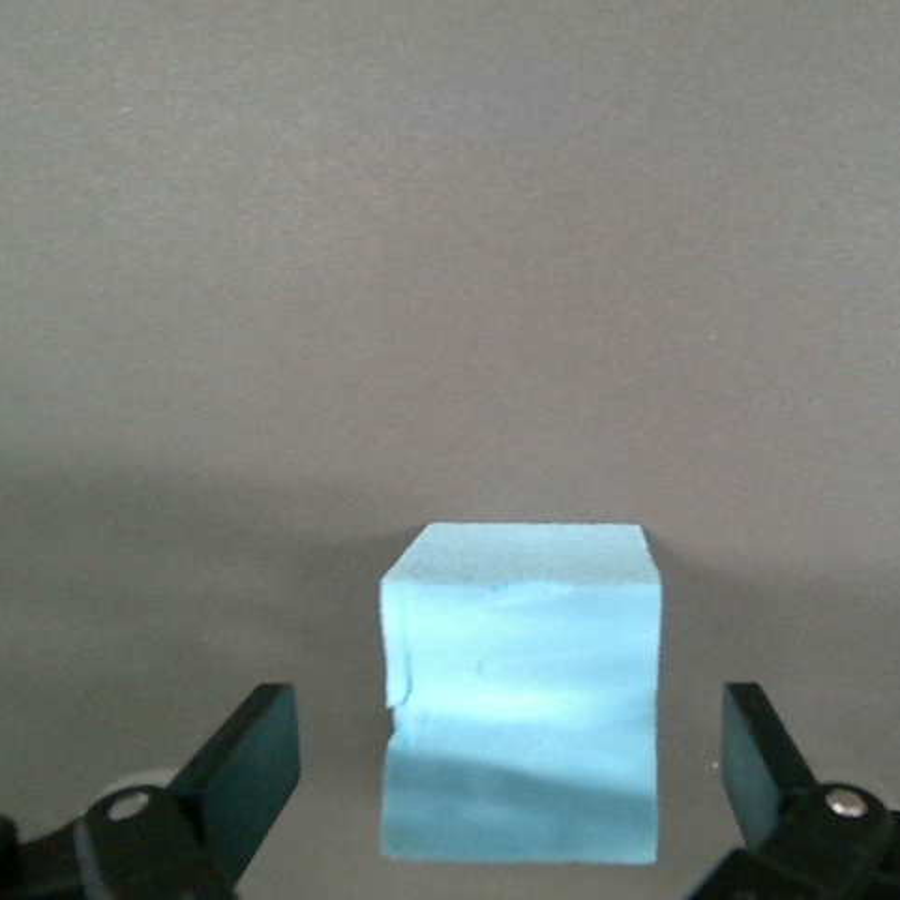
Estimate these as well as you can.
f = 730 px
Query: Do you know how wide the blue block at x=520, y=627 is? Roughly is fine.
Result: Looks like 5 cm.
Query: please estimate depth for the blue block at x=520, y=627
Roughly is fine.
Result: About 14 cm.
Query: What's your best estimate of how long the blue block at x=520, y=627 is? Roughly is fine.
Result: It's 8 cm long.
